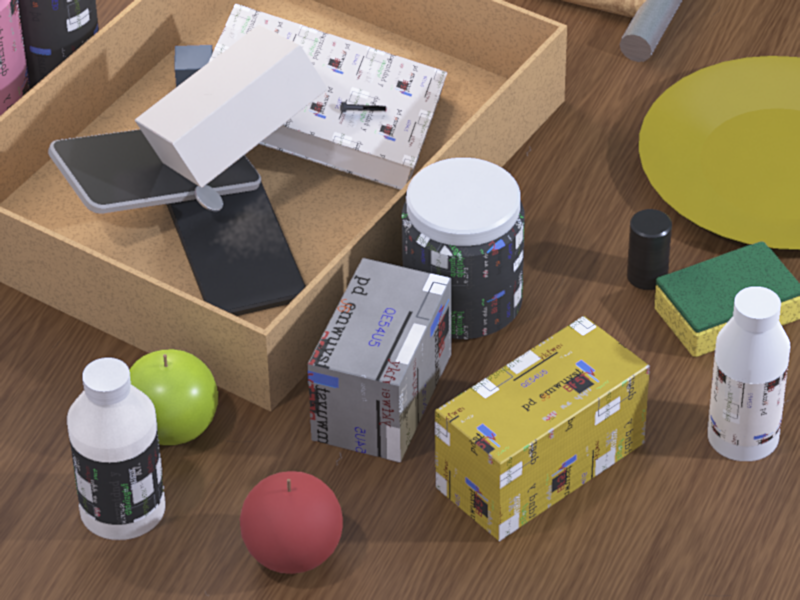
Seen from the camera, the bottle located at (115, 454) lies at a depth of 6ft.
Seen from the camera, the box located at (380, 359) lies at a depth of 6ft.
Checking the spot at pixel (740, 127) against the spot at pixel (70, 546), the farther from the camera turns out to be the spot at pixel (740, 127).
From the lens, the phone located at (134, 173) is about 7ft away.
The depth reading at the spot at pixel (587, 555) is 6ft.
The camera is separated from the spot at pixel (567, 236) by 7ft.
